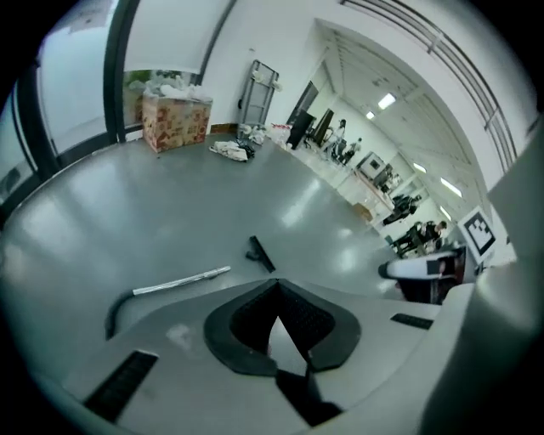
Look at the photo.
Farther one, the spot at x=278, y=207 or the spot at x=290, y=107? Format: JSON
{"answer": "spot at x=290, y=107"}
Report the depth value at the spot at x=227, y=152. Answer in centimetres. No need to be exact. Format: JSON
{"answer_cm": 124}
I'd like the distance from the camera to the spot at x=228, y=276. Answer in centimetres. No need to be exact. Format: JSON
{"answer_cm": 64}
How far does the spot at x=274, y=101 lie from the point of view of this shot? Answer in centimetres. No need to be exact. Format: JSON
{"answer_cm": 185}
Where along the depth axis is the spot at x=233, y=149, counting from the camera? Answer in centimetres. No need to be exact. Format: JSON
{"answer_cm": 124}
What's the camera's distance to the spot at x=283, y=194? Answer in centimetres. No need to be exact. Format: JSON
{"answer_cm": 132}
